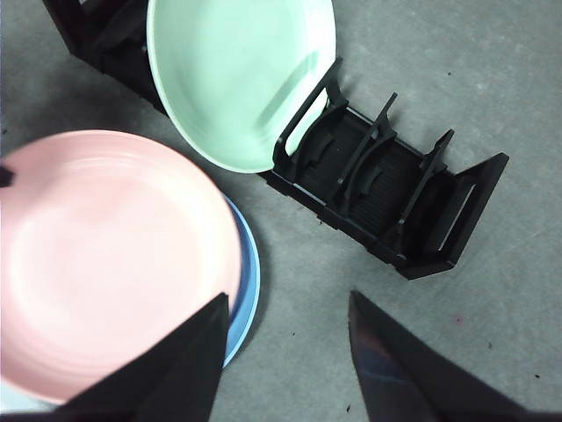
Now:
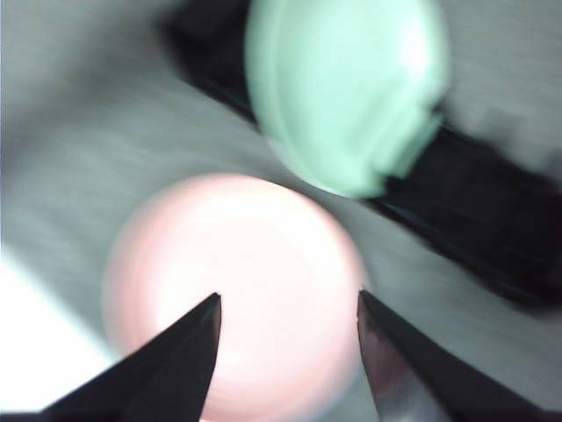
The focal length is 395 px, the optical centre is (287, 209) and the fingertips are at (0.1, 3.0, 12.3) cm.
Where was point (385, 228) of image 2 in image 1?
[281, 203]
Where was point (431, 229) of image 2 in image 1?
[318, 201]
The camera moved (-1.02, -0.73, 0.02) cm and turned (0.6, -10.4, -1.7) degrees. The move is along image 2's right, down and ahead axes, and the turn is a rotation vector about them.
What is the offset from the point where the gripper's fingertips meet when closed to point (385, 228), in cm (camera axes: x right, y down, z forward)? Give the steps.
Match in image 1: (281, 203)
Lens distortion: too large to triangulate
Estimated depth ≈ 37.3 cm
Right of the camera = (x − centre x) × depth ÷ focal length = (385 − 287) × 37.3 ÷ 395 = 9.3 cm
Down from the camera = (y − centre y) × depth ÷ focal length = (228 − 209) × 37.3 ÷ 395 = 1.8 cm
Offset = (right, down, depth) − fingertips = (9.3, 1.8, 37.3) − (0.1, 3.0, 12.3) = (9.2, -1.2, 25.0) cm
Is that point where the fingertips would close? no
